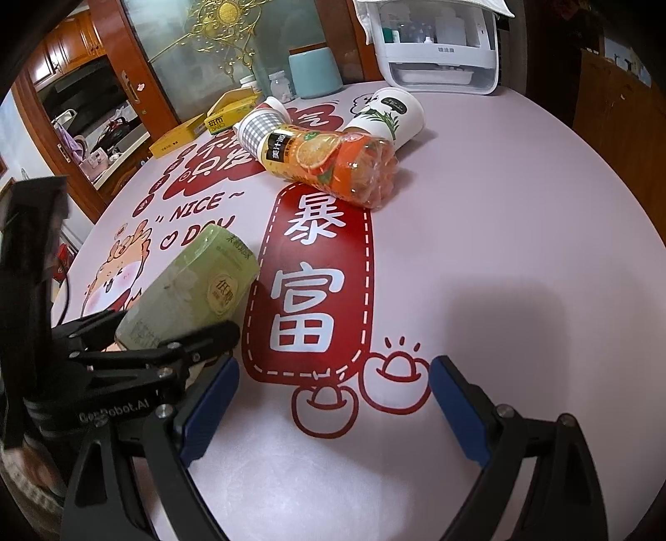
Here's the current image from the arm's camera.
Operator: Distance, the spot at pixel column 242, row 108 to the spot at pixel column 342, row 243?
A: 104.2 cm B: 48.9 cm
Robot: B
Operator: Need depth of the spot at pixel column 342, row 243 from the camera.
A: 20.1 cm B: 14.0 cm C: 9.7 cm
Robot: A
Operator: Who's closer to the camera, the spot at pixel column 238, row 146 or the spot at pixel column 508, row 188?
A: the spot at pixel column 508, row 188 B: the spot at pixel column 238, row 146
Robot: A
